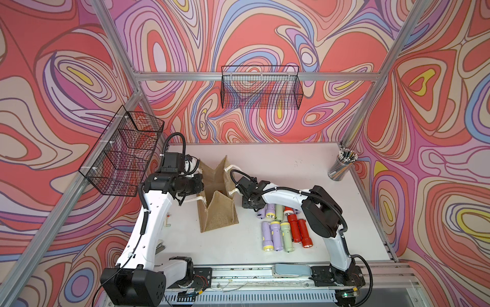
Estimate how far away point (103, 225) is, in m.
0.73
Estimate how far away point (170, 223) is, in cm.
89.4
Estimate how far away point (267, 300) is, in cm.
70.7
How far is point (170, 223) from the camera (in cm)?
89.5
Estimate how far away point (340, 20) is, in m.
0.76
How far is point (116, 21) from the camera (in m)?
0.74
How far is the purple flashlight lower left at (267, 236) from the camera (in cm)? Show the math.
Actual size ~ 12.7 cm
Opposite edges: (265, 221), (269, 251)
Apparent size = sqrt((269 - 265)**2 + (251 - 221)**2) = 30 px
Focal length ~ 190 px
Depth = focal length * actual size / apparent size = 190 * 12.7 / 30 = 80.4 cm
